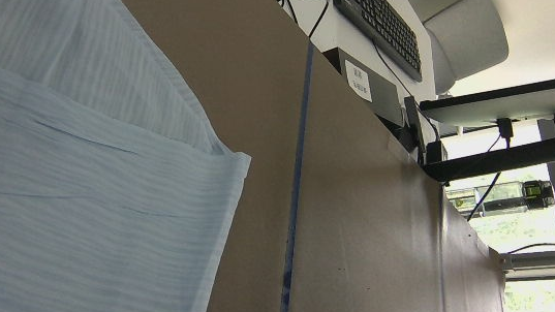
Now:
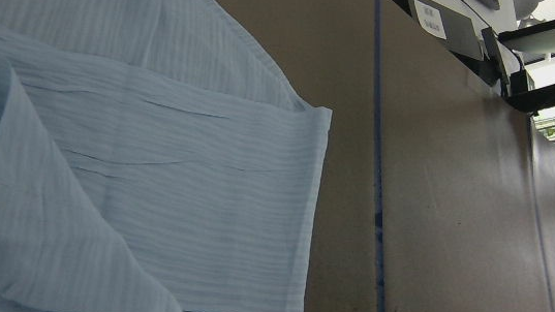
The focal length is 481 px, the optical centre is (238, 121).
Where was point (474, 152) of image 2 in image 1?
[388, 216]
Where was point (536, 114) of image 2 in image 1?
[448, 184]
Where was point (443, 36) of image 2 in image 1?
[369, 99]
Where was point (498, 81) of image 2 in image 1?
[416, 148]
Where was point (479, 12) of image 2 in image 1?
[403, 82]
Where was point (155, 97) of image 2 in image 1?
[52, 120]
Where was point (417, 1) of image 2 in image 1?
[348, 62]
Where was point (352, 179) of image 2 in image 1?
[265, 233]
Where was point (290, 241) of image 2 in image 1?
[187, 298]
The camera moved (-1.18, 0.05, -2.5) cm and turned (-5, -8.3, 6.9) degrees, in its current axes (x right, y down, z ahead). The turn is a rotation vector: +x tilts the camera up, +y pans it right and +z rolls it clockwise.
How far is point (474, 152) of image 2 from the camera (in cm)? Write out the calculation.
Match in image 1: (388, 216)
Lens distortion: small
With the camera's turn undone = (388, 216) rotated by (5, 8.3, -6.9) degrees = (475, 154)
Shift in y = 154 - 152 = 2 px, too small to triangulate
Depth by eye ≈ 60.3 cm
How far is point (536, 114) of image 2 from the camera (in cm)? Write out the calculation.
Match in image 1: (448, 184)
Lens distortion: small
With the camera's turn undone = (448, 184) rotated by (5, 8.3, -6.9) degrees = (540, 113)
Shift in x = 540 - 536 = 4 px, too small to triangulate
Depth by eye ≈ 82.1 cm
